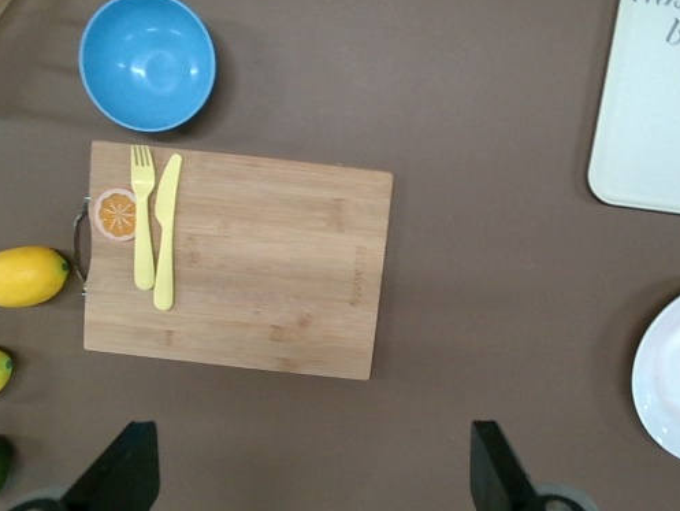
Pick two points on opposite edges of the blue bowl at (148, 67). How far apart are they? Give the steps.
Real size ≈ 13.4 cm
Opposite edges: (80, 61), (215, 61)
Size in the image = 215 - 80 = 135 px
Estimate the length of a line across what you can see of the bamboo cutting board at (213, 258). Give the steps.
Real size ≈ 32.1 cm
Opposite edges: (92, 245), (381, 277)
Size in the image = √((381 - 92)² + (277 - 245)²) = 291 px
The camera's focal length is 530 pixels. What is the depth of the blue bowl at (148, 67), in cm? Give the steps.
Distance = focal length × real size / size in the image = 530 × 13.4 / 135 = 52.6 cm
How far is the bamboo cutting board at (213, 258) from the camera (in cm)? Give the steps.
Distance = focal length × real size / size in the image = 530 × 32.1 / 291 = 58.5 cm
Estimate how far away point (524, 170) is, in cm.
58.6
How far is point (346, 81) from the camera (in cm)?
57.4
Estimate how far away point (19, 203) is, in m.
0.590
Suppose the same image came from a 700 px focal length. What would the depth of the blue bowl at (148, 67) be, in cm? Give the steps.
Distance = focal length × real size / size in the image = 700 × 13.4 / 135 = 69.5 cm
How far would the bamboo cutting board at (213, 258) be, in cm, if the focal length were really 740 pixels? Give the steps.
Distance = focal length × real size / size in the image = 740 × 32.1 / 291 = 81.6 cm
